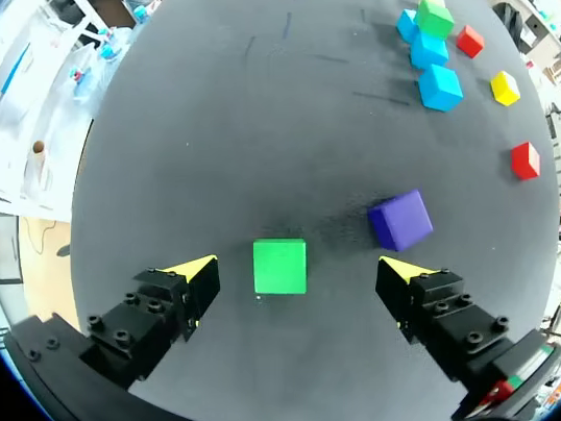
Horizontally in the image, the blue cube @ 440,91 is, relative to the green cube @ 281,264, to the right.
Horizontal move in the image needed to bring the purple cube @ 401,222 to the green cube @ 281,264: left.
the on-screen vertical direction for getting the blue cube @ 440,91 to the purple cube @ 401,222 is down
